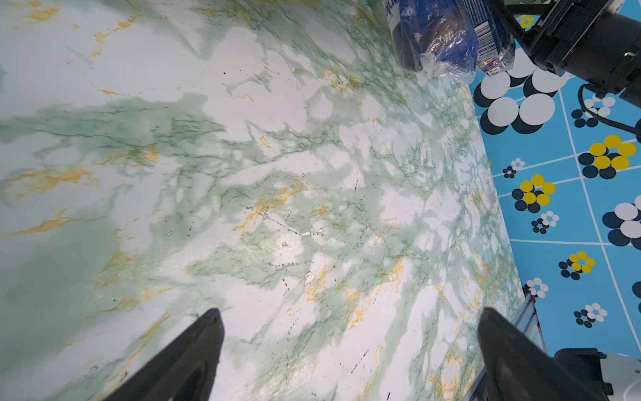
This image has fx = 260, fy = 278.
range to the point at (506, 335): 8 centimeters
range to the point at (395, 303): 31 centimeters
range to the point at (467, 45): 16 centimeters
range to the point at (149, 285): 17 centimeters
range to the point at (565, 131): 58 centimeters
